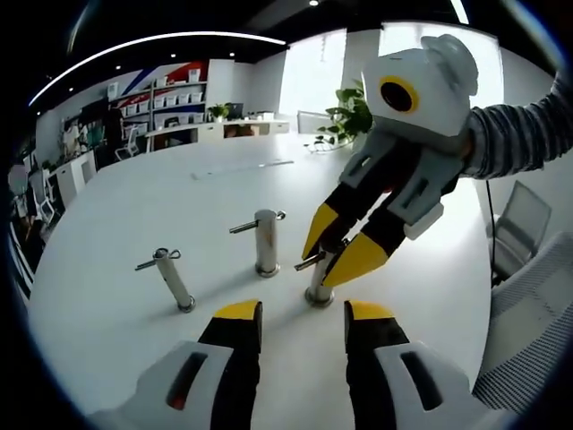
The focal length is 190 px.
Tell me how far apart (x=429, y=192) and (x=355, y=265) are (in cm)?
7.2

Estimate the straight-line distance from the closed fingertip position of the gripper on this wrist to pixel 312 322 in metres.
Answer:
0.040

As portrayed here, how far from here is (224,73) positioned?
3.849 meters

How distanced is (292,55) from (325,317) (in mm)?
4911

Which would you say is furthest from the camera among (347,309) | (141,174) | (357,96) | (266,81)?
(266,81)

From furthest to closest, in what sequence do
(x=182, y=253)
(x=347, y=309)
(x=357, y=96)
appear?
(x=357, y=96), (x=182, y=253), (x=347, y=309)

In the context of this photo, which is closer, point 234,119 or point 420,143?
point 420,143

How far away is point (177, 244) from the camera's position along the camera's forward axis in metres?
0.202

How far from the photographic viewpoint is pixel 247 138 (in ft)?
3.146

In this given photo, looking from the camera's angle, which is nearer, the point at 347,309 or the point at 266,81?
the point at 347,309

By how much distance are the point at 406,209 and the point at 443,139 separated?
55 mm

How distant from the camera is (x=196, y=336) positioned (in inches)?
4.49

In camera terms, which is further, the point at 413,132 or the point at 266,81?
the point at 266,81

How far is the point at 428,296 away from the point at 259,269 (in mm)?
191

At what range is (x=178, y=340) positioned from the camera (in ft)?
0.346

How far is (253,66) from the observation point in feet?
13.948

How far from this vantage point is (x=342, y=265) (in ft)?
0.407

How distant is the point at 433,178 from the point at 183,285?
0.667 ft

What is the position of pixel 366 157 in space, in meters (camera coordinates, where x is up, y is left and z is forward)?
(0.050, -0.054, 0.142)

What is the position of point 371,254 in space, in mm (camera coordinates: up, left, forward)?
(-24, -47, 117)

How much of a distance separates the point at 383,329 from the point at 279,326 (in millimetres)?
94

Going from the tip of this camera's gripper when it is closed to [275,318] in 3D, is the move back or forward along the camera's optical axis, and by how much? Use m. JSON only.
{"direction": "forward", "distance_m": 0.027}

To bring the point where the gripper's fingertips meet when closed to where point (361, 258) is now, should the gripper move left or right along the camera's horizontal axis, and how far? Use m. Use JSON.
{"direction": "right", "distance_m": 0.037}

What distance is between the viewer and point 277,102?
158.03 inches

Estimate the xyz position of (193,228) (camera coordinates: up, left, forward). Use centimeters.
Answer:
(-1.4, 14.6, 23.3)

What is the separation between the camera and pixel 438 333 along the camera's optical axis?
0.123 meters

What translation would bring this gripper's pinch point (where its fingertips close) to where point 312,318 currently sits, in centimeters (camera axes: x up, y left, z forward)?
(-2.6, -0.8, 3.0)
